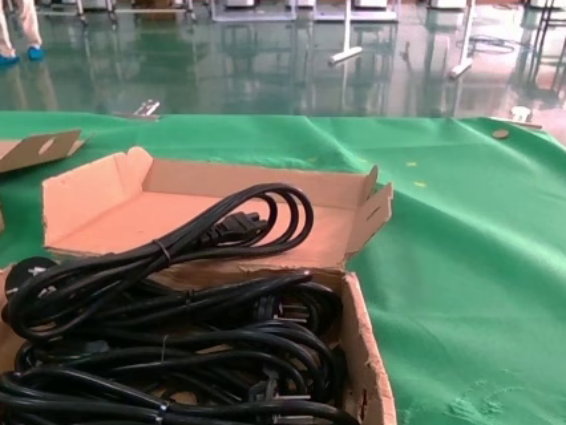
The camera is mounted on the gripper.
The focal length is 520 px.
the point at (379, 4) distance from lens: 454.3 centimetres
the point at (20, 162) distance from lens: 50.5 centimetres
the point at (536, 191) distance from lens: 53.2 centimetres
the point at (444, 308) distance from lens: 37.3 centimetres
the point at (538, 112) distance from lens: 282.2 centimetres
